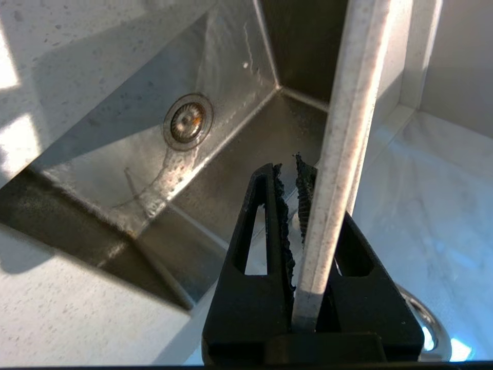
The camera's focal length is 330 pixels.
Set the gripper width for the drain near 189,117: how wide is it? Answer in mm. ~116 mm
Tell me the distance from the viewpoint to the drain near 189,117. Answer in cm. ~63.3 cm
